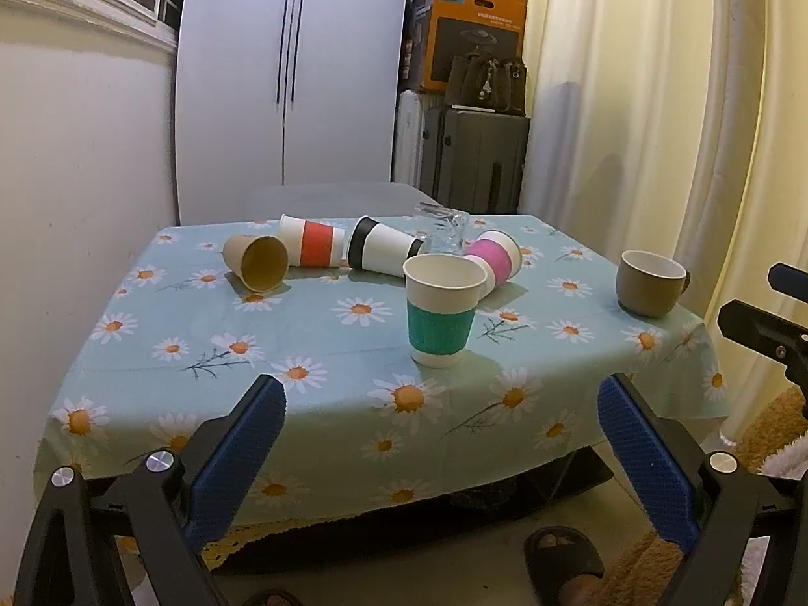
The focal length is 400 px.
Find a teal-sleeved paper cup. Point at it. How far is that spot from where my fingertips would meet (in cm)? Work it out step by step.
Where the fingertips would meet: at (443, 373), depth: about 13.1 cm
Teal-sleeved paper cup: at (443, 333), depth: about 35.4 cm
Ahead = object depth - fingertip depth = 35.4 - 13.1 = 22.3 cm
Right of the fingertips: about 0.0 cm
Down from the fingertips: about 2.2 cm
Straight-line distance = sqrt(ahead^2 + right^2 + down^2) = sqrt(22.3^2 + 0.0^2 + 2.2^2) = 22.4 cm
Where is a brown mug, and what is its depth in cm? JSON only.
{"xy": [649, 280], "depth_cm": 47.3}
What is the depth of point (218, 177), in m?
1.54
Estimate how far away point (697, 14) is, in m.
0.77
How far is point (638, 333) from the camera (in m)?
0.46
